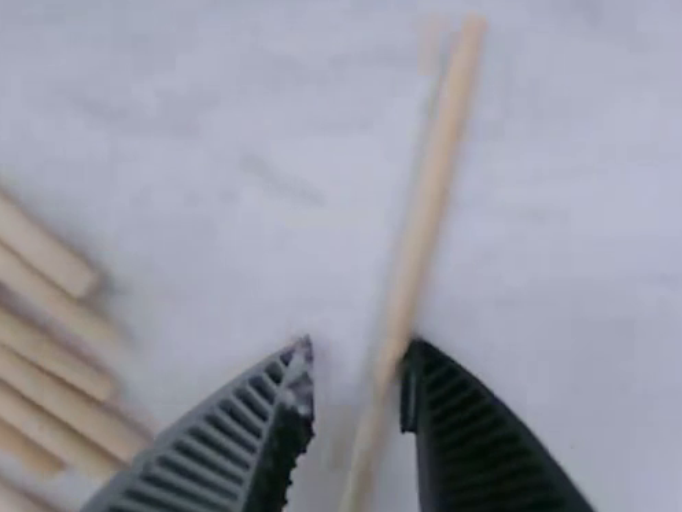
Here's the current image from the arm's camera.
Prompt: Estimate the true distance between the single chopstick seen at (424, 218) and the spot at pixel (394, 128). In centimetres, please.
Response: 2.0 centimetres

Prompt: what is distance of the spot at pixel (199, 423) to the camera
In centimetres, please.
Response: 10.6 centimetres

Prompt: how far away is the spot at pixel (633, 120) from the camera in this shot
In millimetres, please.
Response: 118 millimetres

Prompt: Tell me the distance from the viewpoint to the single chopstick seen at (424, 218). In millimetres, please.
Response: 126 millimetres

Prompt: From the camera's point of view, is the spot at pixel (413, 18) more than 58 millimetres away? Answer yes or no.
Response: yes

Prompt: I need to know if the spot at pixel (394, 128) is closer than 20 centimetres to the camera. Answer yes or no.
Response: yes

